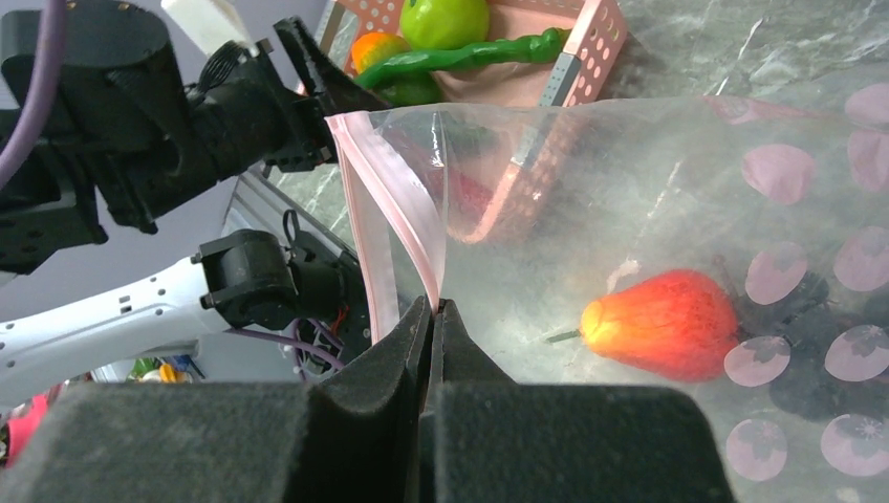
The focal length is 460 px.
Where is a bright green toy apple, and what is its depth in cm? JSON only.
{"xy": [442, 23], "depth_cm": 38.6}
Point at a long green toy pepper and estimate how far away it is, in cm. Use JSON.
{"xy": [532, 47], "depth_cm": 37.5}
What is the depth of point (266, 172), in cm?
67.2
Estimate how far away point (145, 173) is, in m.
0.258
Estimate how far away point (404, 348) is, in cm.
9.7
